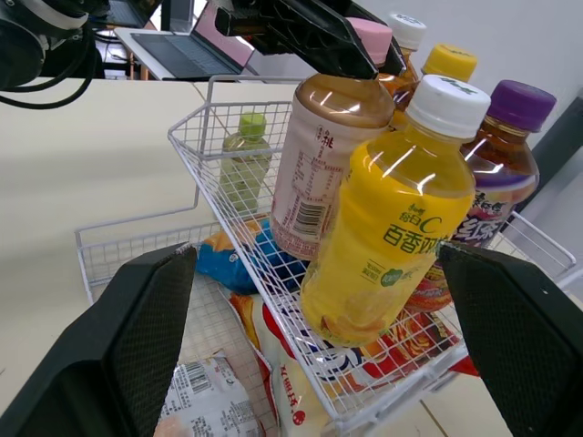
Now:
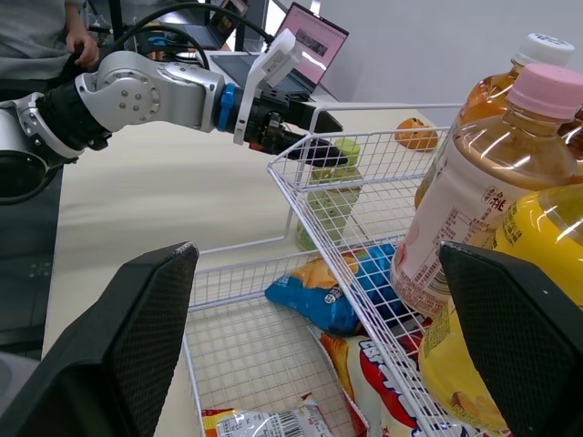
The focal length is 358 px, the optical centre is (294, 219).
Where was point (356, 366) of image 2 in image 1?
[260, 318]
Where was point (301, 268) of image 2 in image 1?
[213, 235]
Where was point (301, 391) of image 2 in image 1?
[213, 348]
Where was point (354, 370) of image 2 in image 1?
[259, 322]
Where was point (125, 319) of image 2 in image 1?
on the gripper
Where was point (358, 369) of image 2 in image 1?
[261, 320]
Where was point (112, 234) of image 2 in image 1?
[17, 212]
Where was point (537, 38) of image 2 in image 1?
[397, 17]
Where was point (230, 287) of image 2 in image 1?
hidden
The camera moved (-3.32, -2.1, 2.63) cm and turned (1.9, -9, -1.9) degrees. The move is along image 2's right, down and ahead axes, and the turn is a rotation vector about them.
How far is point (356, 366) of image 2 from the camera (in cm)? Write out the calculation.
In image 1: (260, 318)
Lens distortion: small
Corrected for the turn = (260, 318) rotated by (-1.9, 9, 1.9) degrees = (313, 330)
Shift in x = 313 - 356 = -43 px
Pixels from centre = 313 - 294 = 19 px
Depth = (focal length · move right - pixels from centre · move ahead) / shift = (358 · (-3.32) - 19 · 2.63) / (-43) = (-1188.56 - 49.97) / (-43) = -1238.53 / (-43) = 28.8 cm
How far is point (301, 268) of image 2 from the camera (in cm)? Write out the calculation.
In image 1: (213, 235)
Lens distortion: small
Corrected for the turn = (213, 235) rotated by (-1.9, 9, 1.9) degrees = (270, 245)
Shift in x = 270 - 301 = -31 px
Pixels from centre = 270 - 294 = -24 px
Depth = (focal length · move right - pixels from centre · move ahead) / shift = (358 · (-3.32) - (-24) · 2.63) / (-31) = (-1188.56 - (-63.12)) / (-31) = -1125.44 / (-31) = 36.3 cm
